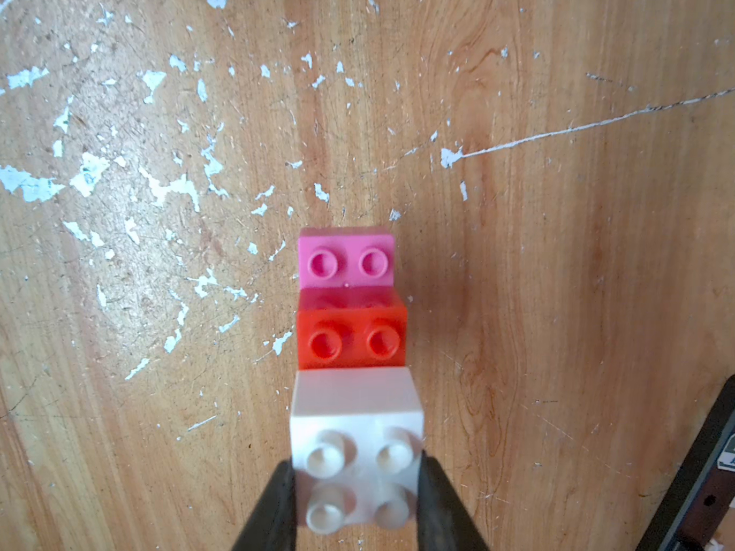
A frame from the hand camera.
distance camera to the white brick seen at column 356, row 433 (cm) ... 8.5
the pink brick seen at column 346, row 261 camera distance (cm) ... 11.6
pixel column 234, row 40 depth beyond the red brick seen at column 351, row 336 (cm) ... 7.9
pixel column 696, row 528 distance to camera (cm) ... 28.8
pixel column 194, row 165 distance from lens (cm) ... 19.2
